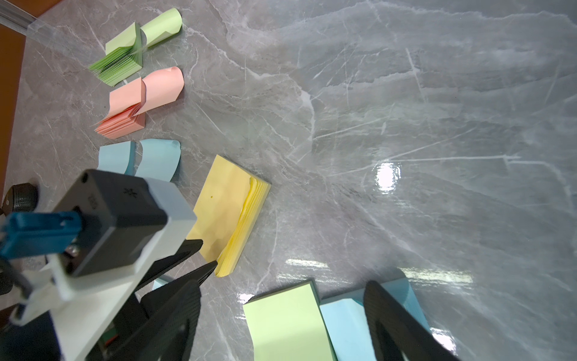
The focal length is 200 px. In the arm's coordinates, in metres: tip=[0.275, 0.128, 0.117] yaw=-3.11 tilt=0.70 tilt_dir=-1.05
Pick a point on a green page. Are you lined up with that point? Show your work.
Green page: pixel (289, 335)
Where the gripper would land if it went straight down: (324, 248)
Offset right in the image ~ -0.033 m
Offset up in the image ~ -0.075 m
Image right, in the arm's axes = (cos(yaw), sin(yaw)) = (cos(-3.11), sin(-3.11)) = (-1.000, -0.032)
Image up, in the arm's axes = (-sin(yaw), cos(yaw)) = (0.032, -1.000)
Move = offset right * image right + offset up * image up = -0.033 * (-1.000, -0.032) + (-0.075) * (0.032, -1.000) = (0.031, 0.076) m
New position = tip + move = (0.275, 0.128) + (0.031, 0.076) = (0.306, 0.204) m
Distance to move = sqrt(0.031**2 + 0.076**2) = 0.082 m
Lined up (within 0.02 m)? 0.082 >= 0.02, so no
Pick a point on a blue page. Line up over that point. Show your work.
Blue page: pixel (161, 151)
Where the gripper would land if it went straight down: (324, 248)
Offset right in the image ~ -0.225 m
Offset up in the image ~ 0.107 m
Image right, in the arm's axes = (cos(yaw), sin(yaw)) = (cos(-3.11), sin(-3.11)) = (-1.000, -0.032)
Image up, in the arm's axes = (-sin(yaw), cos(yaw)) = (0.032, -1.000)
Move = offset right * image right + offset up * image up = -0.225 * (-1.000, -0.032) + 0.107 * (0.032, -1.000) = (0.228, -0.100) m
New position = tip + move = (0.275, 0.128) + (0.228, -0.100) = (0.503, 0.028) m
Distance to move = sqrt(0.228**2 + (-0.100)**2) = 0.249 m
Lined up before moving (within 0.02 m)? 0.249 >= 0.02, so no
